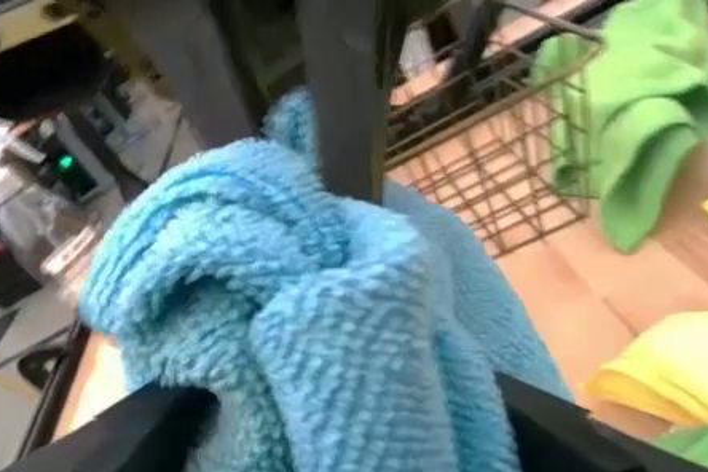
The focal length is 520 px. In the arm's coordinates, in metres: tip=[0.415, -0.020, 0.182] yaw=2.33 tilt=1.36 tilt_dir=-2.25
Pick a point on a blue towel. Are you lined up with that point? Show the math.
Blue towel: at (302, 300)
Where the gripper would land if lowered straight down: (334, 382)
Error right in the picture ≈ 0.011 m (measured parallel to the ground, though from here the point appears left of the landing spot)
Error up in the picture ≈ -0.022 m (measured parallel to the ground, though from here the point appears above the landing spot)
Picture right, in the arm's axes = (cos(yaw), sin(yaw)) = (cos(2.33), sin(2.33)) = (-0.688, 0.725)
Picture up, in the arm's axes = (-sin(yaw), cos(yaw)) = (-0.725, -0.688)
Move = error right * picture right + error up * picture up = 0.011 * (-0.688, 0.725) + (-0.022) * (-0.725, -0.688) = (0.008, 0.023) m
Target = tip + move = (0.415, -0.020) + (0.008, 0.023) = (0.423, 0.003) m
Distance to move = sqrt(0.008^2 + 0.023^2) = 0.024 m
Lined up (within 0.02 m)? 0.024 >= 0.02, so no
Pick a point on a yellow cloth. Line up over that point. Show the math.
Yellow cloth: at (702, 372)
Where the gripper would land if lowered straight down: (334, 382)
Error right in the picture ≈ 0.109 m
Error up in the picture ≈ 0.087 m
Picture right, in the arm's axes = (cos(yaw), sin(yaw)) = (cos(2.33), sin(2.33)) = (-0.688, 0.725)
Picture up, in the arm's axes = (-sin(yaw), cos(yaw)) = (-0.725, -0.688)
Move = error right * picture right + error up * picture up = 0.109 * (-0.688, 0.725) + 0.087 * (-0.725, -0.688) = (-0.138, 0.019) m
Target = tip + move = (0.415, -0.020) + (-0.138, 0.019) = (0.277, -0.001) m
Distance to move = sqrt((-0.138)^2 + 0.019^2) = 0.139 m
Lined up before moving (within 0.02 m)? 0.139 >= 0.02, so no
